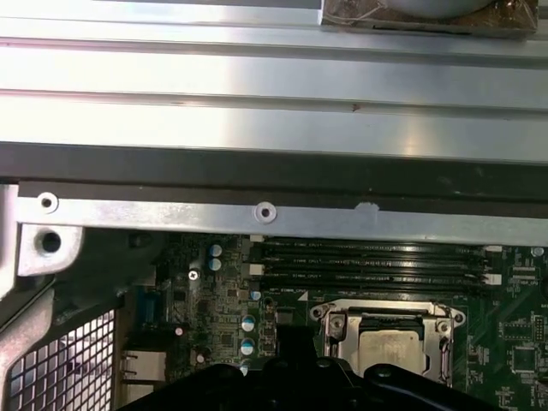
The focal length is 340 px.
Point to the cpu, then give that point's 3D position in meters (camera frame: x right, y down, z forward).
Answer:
(393,347), at (0.077, 0.088, 0.214)

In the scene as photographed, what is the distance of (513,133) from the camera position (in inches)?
9.87

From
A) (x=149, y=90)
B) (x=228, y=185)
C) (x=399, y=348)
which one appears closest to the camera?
(x=228, y=185)

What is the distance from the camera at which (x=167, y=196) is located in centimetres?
7.7

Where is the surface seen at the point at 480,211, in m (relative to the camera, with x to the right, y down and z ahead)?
(0.048, 0.001, 0.077)

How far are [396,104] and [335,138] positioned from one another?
0.053 m

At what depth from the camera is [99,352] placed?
6.74 inches

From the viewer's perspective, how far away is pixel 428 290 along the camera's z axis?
0.726ft

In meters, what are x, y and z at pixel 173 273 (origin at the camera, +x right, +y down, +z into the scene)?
(-0.065, 0.042, 0.223)

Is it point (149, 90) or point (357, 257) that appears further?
point (149, 90)

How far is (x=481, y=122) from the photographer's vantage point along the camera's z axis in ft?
0.828

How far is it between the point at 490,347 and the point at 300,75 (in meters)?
0.230

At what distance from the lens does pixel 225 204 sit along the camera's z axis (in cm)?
7.7

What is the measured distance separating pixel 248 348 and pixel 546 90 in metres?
0.286

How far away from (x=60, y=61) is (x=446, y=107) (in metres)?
0.290

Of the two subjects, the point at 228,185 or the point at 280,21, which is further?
the point at 280,21

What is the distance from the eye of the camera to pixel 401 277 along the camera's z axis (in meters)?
0.222

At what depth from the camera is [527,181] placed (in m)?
0.076
